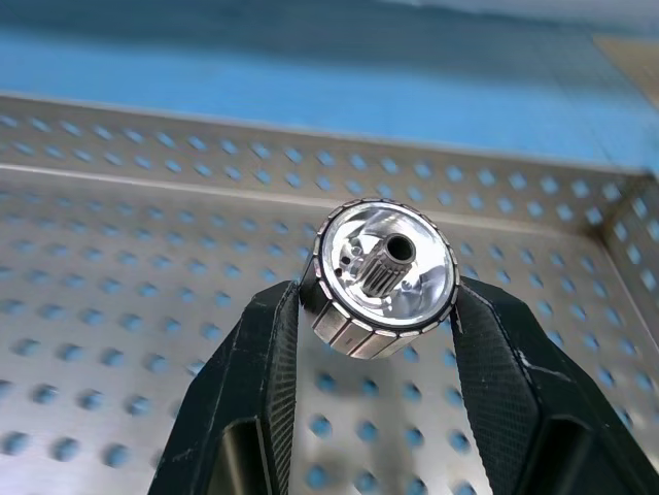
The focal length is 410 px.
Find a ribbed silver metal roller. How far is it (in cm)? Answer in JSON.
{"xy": [381, 278], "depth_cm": 9.2}
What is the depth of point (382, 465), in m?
0.122
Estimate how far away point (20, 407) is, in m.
0.125
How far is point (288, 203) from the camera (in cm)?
19.8
